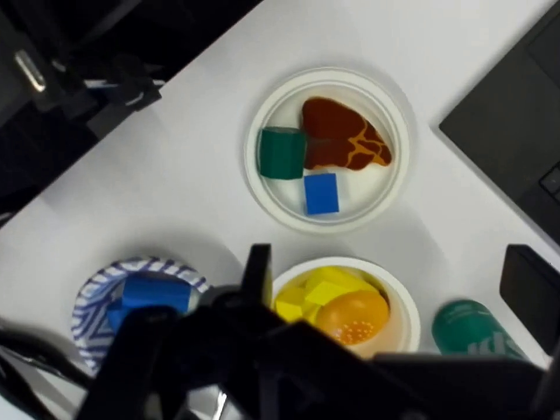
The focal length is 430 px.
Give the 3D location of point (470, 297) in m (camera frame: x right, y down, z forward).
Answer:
(0.204, 0.094, 0.448)

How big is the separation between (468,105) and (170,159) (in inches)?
11.18

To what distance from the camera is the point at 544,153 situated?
1.311ft

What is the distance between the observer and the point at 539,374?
0.086 metres

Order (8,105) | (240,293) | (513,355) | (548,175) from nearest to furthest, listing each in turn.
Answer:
1. (240,293)
2. (8,105)
3. (513,355)
4. (548,175)

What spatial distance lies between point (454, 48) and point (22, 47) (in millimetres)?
331

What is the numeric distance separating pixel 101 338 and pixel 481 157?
1.338ft

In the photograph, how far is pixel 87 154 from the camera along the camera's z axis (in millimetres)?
409

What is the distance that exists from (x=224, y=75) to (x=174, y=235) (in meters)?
0.163

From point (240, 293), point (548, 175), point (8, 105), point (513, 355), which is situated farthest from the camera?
point (548, 175)

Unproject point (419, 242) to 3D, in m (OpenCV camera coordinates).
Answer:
(0.143, 0.033, 0.431)

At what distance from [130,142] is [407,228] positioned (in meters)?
0.280

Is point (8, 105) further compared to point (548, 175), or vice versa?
point (548, 175)

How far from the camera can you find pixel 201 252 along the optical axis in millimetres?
437

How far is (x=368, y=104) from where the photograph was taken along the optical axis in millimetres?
393

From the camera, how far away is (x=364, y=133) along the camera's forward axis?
395 mm

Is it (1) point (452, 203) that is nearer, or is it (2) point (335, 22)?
(2) point (335, 22)

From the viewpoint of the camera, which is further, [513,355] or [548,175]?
[548,175]

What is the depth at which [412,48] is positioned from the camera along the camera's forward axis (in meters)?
0.376

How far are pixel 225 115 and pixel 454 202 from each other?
0.239 m

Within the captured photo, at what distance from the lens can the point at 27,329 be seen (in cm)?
46.1

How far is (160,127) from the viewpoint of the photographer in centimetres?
40.1

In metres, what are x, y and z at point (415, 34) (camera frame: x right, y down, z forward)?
(0.120, -0.156, 0.373)
